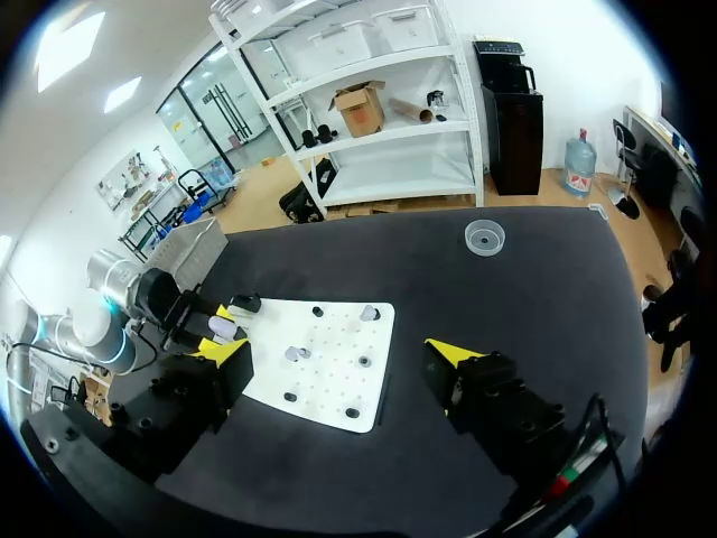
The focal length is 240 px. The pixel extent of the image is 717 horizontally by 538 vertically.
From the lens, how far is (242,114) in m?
3.072

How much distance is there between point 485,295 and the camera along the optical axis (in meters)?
0.251

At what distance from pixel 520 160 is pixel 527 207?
1211 mm

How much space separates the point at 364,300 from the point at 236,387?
24.0 centimetres

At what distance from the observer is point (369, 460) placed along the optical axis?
17.8 centimetres

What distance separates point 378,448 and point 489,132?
182.0 centimetres

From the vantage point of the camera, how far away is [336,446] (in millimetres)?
199

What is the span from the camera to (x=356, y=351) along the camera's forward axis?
265 mm

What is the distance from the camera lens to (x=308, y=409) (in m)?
0.234

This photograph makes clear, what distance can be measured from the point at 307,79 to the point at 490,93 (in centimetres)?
124.0

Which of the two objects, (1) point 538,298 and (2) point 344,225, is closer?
(1) point 538,298

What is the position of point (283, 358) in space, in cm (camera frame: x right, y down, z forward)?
(-8.1, 12.9, 29.1)

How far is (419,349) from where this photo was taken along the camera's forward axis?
9.60 inches

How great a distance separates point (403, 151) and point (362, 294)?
1742mm

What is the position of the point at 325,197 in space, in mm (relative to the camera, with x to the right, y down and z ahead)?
(-146, -479, 1738)

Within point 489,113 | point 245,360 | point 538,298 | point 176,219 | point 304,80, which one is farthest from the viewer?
point 176,219

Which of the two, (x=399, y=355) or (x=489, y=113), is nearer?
(x=399, y=355)

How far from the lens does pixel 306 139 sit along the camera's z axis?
135.3 centimetres

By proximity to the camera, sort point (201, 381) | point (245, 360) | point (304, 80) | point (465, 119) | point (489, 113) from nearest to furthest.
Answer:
point (201, 381) < point (245, 360) < point (465, 119) < point (489, 113) < point (304, 80)

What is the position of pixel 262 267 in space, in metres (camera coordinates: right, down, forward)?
(-0.162, 0.011, 0.451)

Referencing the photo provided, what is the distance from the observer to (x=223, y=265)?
1.706 feet

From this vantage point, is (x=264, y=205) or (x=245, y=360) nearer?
(x=245, y=360)

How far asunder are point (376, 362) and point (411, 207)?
1.464 meters
